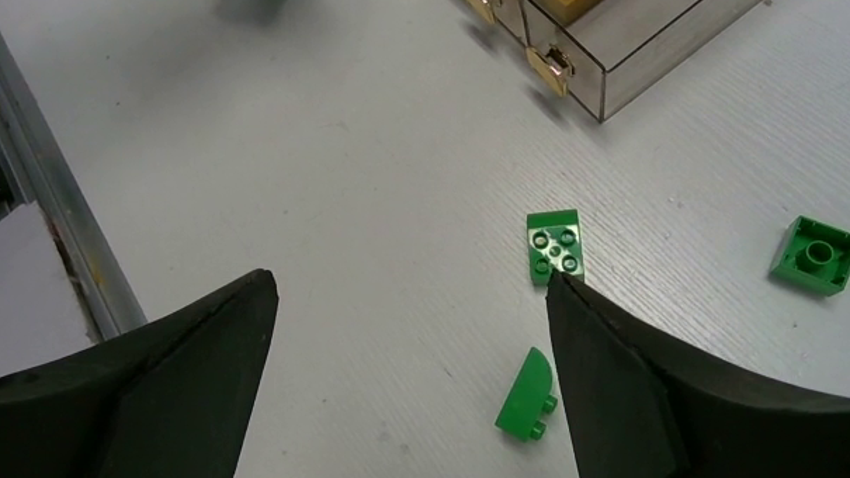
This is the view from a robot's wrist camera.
Find the left/right offset of the green lego at (816, 256) relative to the tips of the gripper.
[A] right by 215 mm
[B] left by 215 mm
[A]
is the gripper right of the green brick at (554, 232)
[A] Yes
[B] No
[B]
Distance the end effector must still advance to come level with the green lego at (816, 256)?
[A] 52 mm
[B] 172 mm
[C] 94 mm
[C]
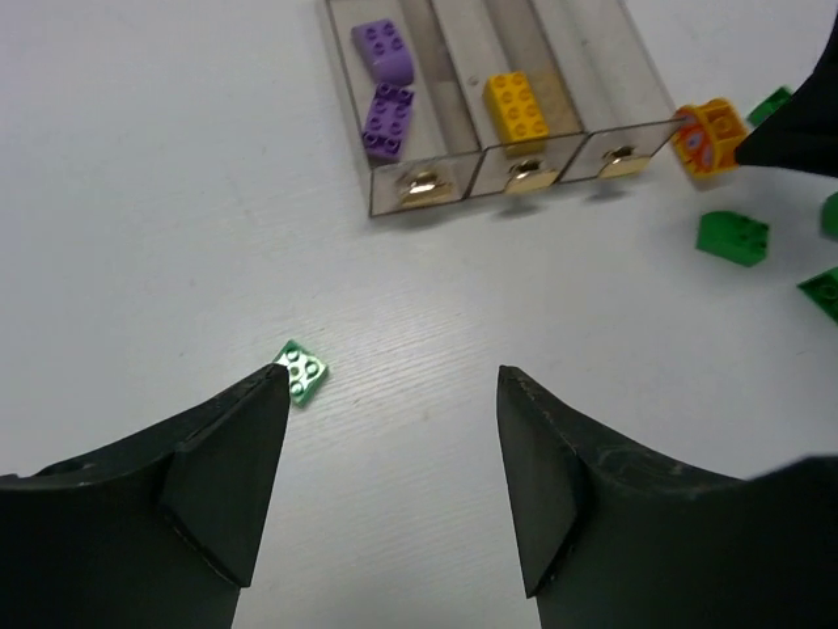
Find the left/right offset of the purple lego at (380, 42) relative to the tips of the gripper.
[A] right by 21 mm
[B] left by 21 mm
[B]
is the gripper right of the green lego at (731, 236)
[A] No
[B] Yes
[A]
Distance the end effector must still advance to come level with the green brick at (821, 288)?
[A] 95 mm
[B] 66 mm
[C] 136 mm
[D] 196 mm
[D]
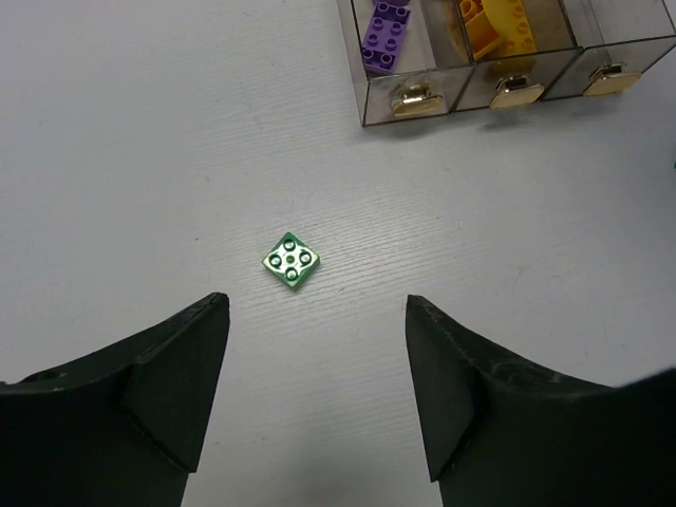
Find the left/right offset of the studs-up brick at (386, 34) relative to the tips of the gripper.
[A] right by 51 mm
[B] left by 51 mm
[A]
is the gripper right of the green lego at (292, 261)
[A] No
[B] Yes
[B]
Distance the end effector must still advance to come level with the studs-up brick at (386, 34)?
[A] 288 mm
[B] 600 mm
[C] 867 mm
[D] 416 mm
[A]
